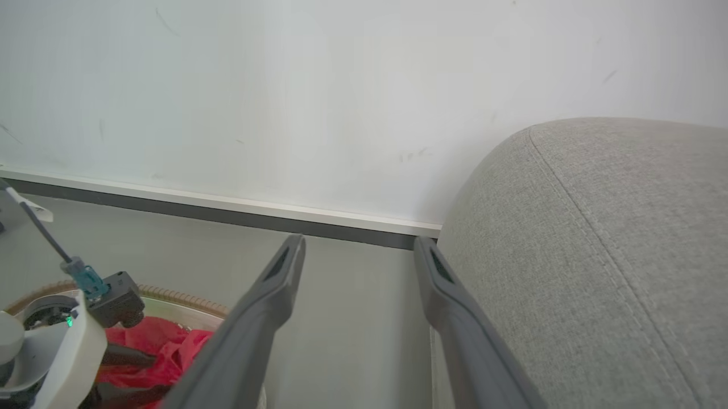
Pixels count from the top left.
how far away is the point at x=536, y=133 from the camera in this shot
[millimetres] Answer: 236
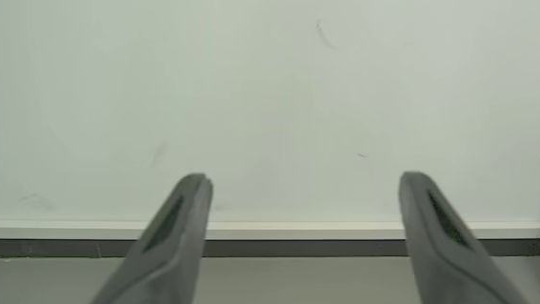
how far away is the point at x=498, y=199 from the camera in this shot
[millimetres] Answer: 717
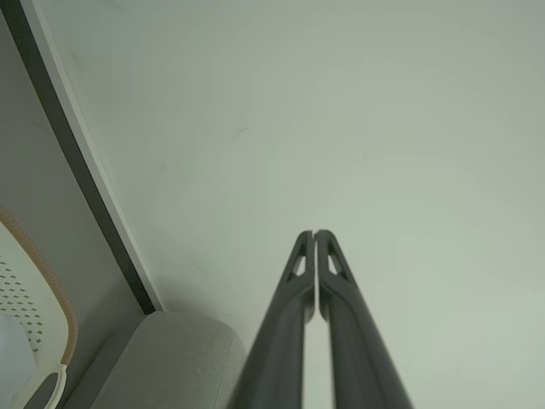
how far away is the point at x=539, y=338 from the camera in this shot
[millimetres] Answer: 735
